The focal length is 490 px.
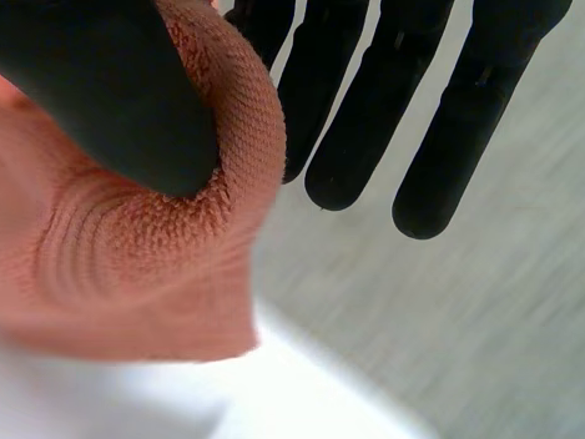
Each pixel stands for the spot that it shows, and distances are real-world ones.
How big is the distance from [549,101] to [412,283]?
9.67 inches

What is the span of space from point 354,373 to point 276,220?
0.215 meters

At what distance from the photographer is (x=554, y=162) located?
0.538 meters

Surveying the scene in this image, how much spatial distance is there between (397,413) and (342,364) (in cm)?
8.9

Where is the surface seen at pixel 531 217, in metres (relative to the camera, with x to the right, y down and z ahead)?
(0.263, -0.002, 0.551)

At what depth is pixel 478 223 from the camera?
1.841ft

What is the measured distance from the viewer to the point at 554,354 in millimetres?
571

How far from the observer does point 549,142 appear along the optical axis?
53.5 centimetres

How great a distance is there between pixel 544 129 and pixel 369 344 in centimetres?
31.3

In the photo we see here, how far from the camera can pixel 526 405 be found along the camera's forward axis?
0.586 m

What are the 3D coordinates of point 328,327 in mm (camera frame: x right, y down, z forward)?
(44, 134, 610)

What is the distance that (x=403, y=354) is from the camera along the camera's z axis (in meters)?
0.601

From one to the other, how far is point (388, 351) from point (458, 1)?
0.403 metres

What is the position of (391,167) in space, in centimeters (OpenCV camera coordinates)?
(11.2, -5.9, 56.6)

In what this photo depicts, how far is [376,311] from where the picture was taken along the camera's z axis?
59.7cm

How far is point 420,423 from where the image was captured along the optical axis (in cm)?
61.1

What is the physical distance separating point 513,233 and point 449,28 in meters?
0.235

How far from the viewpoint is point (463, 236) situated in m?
0.566
